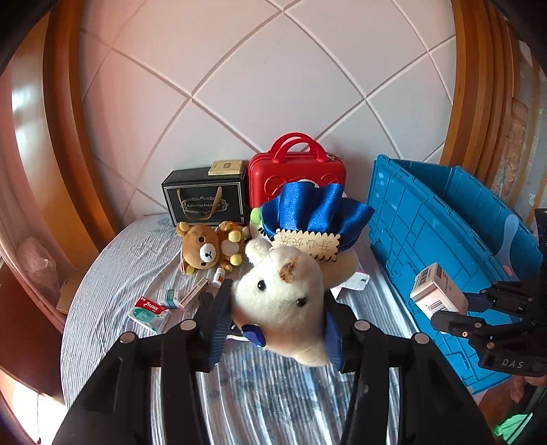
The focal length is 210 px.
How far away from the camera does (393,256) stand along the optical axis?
450 mm

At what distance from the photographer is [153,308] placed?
0.444 metres

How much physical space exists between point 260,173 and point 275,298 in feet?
1.702

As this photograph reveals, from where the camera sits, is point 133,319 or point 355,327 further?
point 133,319

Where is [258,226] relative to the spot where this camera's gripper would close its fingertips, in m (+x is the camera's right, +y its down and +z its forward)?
(-0.039, -0.050, 0.424)

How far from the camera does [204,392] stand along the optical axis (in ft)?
1.037

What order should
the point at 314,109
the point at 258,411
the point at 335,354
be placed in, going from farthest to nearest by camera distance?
1. the point at 314,109
2. the point at 258,411
3. the point at 335,354

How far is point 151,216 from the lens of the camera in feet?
2.552

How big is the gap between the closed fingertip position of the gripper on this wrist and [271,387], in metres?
0.343

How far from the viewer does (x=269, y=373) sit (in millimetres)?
360

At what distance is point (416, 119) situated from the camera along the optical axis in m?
0.629

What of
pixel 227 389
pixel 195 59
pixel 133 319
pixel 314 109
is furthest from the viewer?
pixel 314 109

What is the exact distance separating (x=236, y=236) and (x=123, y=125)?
59.6cm

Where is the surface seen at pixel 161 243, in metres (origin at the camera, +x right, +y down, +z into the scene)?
(-0.383, 0.042, 0.650)

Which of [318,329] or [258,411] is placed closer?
[318,329]

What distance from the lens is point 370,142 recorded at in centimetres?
70.1

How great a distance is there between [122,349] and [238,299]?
59 millimetres

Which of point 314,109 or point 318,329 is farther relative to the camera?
point 314,109

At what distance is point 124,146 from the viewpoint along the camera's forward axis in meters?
0.596

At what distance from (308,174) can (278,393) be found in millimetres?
553

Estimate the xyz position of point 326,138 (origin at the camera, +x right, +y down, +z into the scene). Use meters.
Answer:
(0.191, -0.334, 0.685)

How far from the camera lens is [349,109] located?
61.4 centimetres

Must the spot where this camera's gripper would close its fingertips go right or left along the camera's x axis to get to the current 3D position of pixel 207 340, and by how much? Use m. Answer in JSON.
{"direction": "left", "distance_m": 0.025}

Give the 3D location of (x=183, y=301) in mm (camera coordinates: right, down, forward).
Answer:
(-216, 169, 456)

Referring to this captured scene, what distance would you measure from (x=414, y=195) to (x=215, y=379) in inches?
21.71

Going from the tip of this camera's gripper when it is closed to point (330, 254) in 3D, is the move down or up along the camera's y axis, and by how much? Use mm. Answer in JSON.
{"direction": "up", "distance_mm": 23}

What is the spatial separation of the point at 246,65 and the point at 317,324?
701 mm
